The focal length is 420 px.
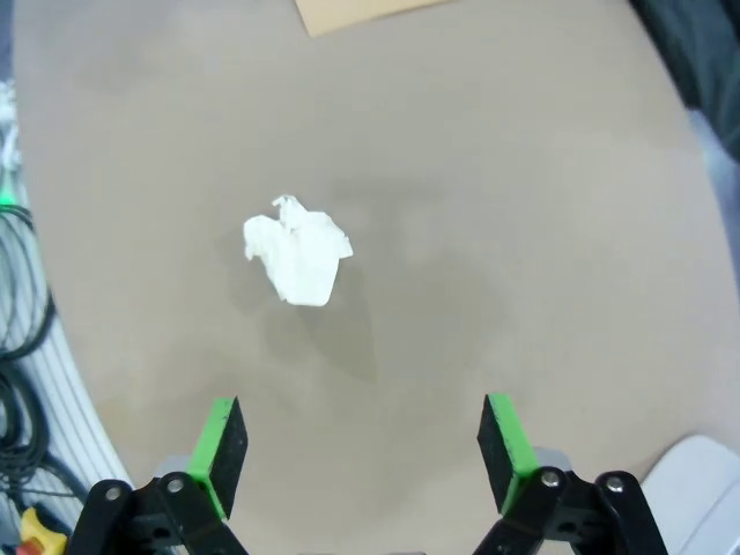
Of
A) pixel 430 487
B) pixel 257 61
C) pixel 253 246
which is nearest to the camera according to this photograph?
pixel 253 246

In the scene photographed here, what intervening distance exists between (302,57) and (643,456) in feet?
1.471

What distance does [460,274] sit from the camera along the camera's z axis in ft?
0.971

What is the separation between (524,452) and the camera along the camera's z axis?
0.098 meters

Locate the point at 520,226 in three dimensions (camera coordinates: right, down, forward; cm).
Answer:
(11.1, -4.4, 29.3)

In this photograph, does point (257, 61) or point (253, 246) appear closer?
point (253, 246)

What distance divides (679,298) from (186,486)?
0.377 meters

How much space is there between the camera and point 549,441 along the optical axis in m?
0.304

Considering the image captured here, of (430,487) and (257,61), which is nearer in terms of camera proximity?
(257,61)

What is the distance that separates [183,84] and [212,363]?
0.224 metres

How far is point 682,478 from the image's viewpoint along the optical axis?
0.860ft

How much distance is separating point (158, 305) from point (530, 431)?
30.8 cm

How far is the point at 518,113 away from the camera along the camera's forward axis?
28.8cm

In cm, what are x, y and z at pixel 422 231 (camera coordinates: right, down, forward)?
(3.7, -3.8, 29.4)

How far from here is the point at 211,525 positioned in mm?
78

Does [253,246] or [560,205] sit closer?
[253,246]

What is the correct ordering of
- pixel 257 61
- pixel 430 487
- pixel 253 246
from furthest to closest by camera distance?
pixel 430 487 → pixel 257 61 → pixel 253 246

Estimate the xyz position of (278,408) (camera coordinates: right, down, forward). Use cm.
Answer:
(-6.9, 9.3, 30.4)

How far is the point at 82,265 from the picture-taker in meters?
0.299

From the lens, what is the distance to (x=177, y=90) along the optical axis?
28.9 cm

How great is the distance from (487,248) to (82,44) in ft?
1.357

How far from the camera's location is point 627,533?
6.5 cm

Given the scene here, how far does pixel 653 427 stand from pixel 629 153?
241 mm
